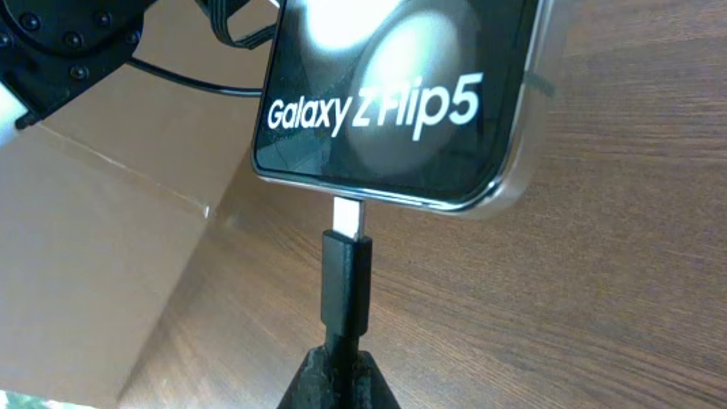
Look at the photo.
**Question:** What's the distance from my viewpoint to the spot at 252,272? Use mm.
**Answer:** roughly 641 mm

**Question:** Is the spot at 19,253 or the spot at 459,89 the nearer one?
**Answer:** the spot at 459,89

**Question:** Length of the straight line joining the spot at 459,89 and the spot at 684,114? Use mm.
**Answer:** roughly 339 mm

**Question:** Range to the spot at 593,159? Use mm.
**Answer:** roughly 353 mm

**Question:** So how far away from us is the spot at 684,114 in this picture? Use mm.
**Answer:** roughly 321 mm

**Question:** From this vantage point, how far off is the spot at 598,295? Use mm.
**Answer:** roughly 305 mm

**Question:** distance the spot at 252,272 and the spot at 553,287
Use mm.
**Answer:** roughly 437 mm

